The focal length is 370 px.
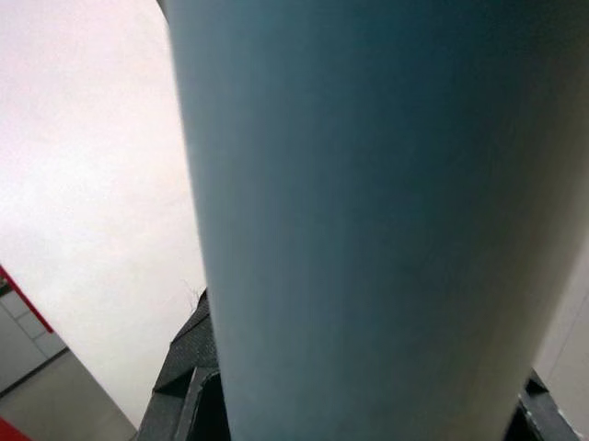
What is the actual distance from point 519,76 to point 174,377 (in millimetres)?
68

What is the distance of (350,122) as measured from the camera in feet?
0.138

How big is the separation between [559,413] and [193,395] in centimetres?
6.3

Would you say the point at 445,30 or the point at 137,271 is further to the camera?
the point at 137,271

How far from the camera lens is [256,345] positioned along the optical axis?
5.9 cm

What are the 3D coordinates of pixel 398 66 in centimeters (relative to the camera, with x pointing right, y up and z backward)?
(1.1, 1.6, -3.9)

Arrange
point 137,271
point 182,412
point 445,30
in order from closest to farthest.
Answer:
point 445,30 < point 182,412 < point 137,271

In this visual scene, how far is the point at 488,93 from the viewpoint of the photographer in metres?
0.040

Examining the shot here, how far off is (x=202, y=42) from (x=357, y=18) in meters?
0.020

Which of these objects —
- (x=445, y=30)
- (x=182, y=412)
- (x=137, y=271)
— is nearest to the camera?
(x=445, y=30)

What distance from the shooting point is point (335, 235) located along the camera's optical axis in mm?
47

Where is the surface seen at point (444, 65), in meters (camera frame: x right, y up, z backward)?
(0.016, 0.016, -0.039)

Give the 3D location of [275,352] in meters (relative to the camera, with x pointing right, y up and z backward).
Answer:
(-0.003, -0.022, -0.058)

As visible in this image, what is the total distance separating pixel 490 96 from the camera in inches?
1.59

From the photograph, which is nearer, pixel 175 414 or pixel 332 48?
pixel 332 48

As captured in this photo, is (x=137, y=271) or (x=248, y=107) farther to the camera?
(x=137, y=271)

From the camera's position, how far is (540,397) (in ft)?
0.213

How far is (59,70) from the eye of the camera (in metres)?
0.588

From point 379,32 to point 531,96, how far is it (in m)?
0.019

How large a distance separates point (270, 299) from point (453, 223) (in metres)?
0.027

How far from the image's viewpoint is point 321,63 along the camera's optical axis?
4.1 cm

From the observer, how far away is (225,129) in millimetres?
49
